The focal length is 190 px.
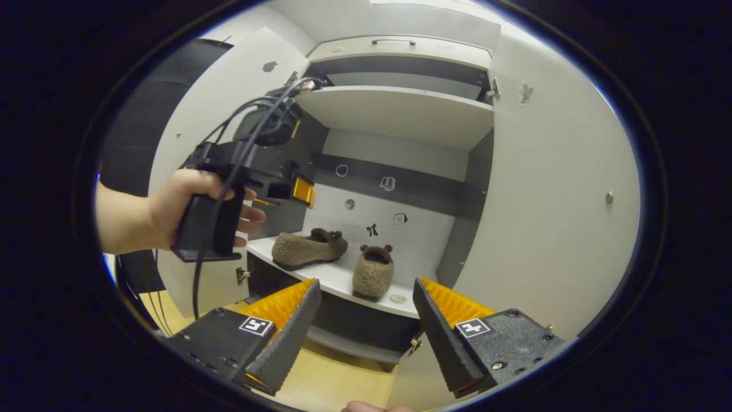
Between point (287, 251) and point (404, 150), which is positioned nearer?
point (287, 251)

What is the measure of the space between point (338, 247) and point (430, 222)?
0.917 feet

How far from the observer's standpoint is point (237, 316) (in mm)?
63

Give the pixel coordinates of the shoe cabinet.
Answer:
[400,109]

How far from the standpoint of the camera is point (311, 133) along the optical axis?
1.699 ft

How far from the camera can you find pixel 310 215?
64.2cm

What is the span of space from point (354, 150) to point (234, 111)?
1.357 feet

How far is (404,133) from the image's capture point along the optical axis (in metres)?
0.487

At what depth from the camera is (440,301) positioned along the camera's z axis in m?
0.102

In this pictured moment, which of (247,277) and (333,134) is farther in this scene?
(333,134)

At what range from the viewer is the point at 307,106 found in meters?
0.407

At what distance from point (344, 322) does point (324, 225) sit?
0.372 m

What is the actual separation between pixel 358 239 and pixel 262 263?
12.45 inches

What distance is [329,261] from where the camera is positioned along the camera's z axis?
0.430 meters

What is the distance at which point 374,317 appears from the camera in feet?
1.553

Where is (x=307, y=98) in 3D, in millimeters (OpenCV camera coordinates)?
(-148, -316, 354)

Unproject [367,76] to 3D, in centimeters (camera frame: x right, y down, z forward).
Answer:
(-0.1, -44.7, 40.0)

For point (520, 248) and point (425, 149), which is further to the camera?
point (425, 149)
